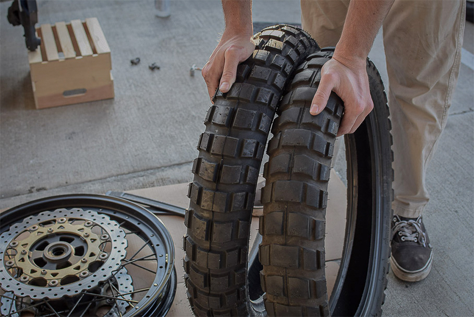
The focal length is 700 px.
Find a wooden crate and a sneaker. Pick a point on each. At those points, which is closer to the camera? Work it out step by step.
Wooden crate: at (71, 64), depth ≈ 244.9 cm
Sneaker: at (410, 249), depth ≈ 189.1 cm
Compare the depths: 189.1 < 244.9
Closer to the camera: sneaker
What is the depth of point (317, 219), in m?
1.379
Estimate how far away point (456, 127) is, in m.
2.476
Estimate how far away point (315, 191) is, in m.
1.378
